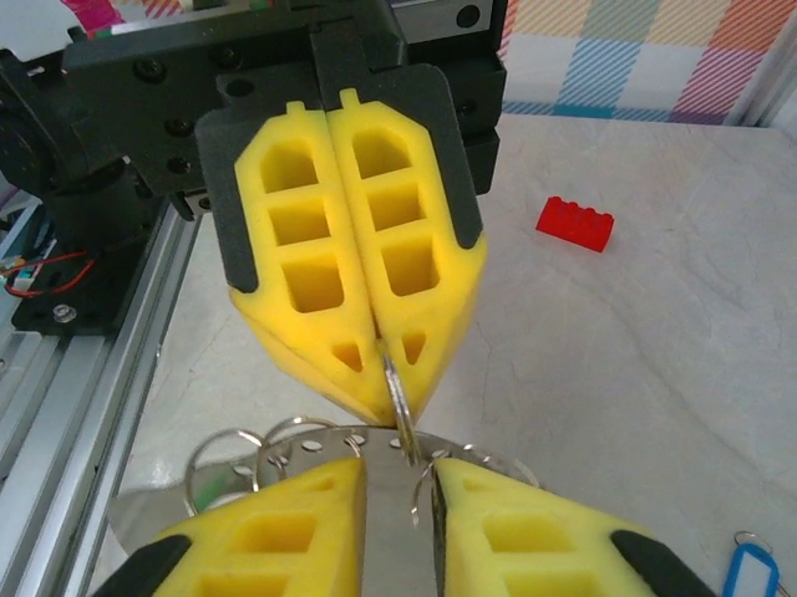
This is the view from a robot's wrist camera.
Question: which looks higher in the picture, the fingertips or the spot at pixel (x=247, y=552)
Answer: The fingertips.

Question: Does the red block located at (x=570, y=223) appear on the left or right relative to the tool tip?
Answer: Right.

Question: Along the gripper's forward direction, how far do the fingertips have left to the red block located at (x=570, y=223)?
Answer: 14.2 in.

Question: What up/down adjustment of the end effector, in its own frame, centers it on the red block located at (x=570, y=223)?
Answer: 2.4 in down.

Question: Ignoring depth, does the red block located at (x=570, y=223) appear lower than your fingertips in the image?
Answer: No.

